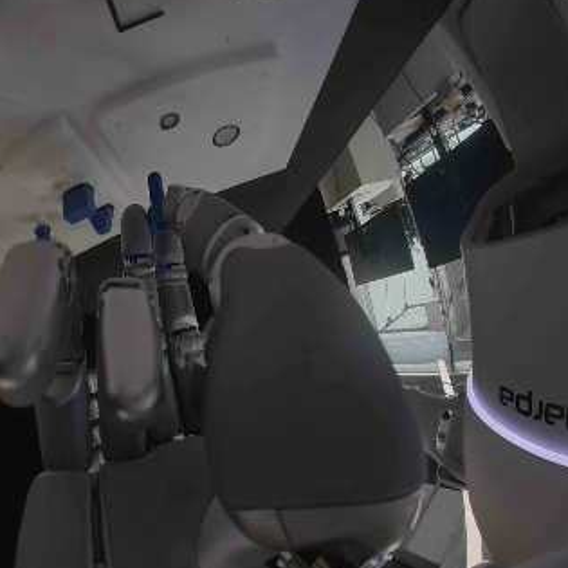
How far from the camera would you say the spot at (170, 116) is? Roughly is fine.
12 cm.
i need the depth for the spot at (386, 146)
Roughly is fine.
160 cm.
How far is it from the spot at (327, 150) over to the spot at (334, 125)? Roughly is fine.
5 cm.
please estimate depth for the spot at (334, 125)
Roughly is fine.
24 cm.
